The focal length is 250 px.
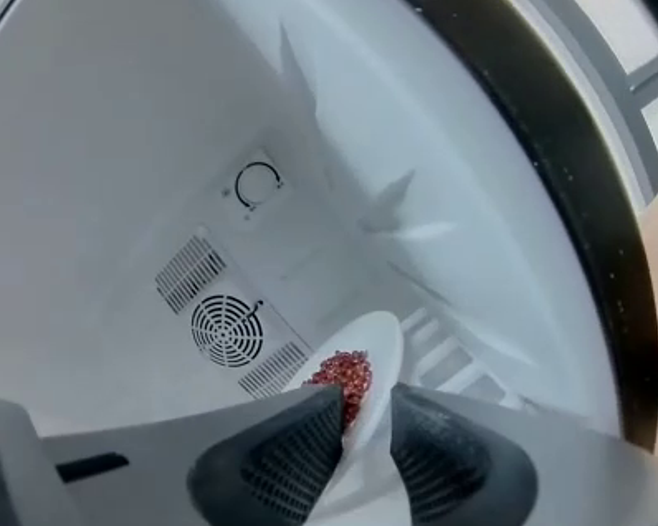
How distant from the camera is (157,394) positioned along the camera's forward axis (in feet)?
0.920

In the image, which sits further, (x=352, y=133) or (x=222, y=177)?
(x=222, y=177)

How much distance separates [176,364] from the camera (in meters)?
0.272

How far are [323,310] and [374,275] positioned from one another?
0.062 meters

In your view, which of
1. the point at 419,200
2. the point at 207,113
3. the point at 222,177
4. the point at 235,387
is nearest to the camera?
the point at 419,200

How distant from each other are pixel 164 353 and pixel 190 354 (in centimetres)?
3.8

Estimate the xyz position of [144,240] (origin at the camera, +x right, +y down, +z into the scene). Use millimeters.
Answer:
(-203, -24, 248)

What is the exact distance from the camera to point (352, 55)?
1.33 inches

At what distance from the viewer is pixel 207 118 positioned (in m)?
0.185

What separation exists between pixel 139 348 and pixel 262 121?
29.8 centimetres

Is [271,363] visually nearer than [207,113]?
No

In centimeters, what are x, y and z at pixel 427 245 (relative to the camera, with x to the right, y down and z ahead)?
(2.7, -0.5, 6.5)

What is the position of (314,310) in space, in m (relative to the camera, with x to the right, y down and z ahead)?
(-0.015, 0.048, 0.251)

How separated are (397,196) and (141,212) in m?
0.273

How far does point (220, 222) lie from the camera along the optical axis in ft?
0.803

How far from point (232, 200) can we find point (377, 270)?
6.24 inches

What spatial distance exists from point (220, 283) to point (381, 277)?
163mm

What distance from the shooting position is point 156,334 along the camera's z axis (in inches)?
10.57

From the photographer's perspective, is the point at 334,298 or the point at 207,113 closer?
the point at 207,113

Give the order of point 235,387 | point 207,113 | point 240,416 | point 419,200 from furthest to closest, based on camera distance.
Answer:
point 235,387, point 207,113, point 240,416, point 419,200

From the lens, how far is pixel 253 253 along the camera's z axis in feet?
0.810

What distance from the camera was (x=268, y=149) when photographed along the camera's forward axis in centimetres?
22.7

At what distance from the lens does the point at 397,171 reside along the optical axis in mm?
49
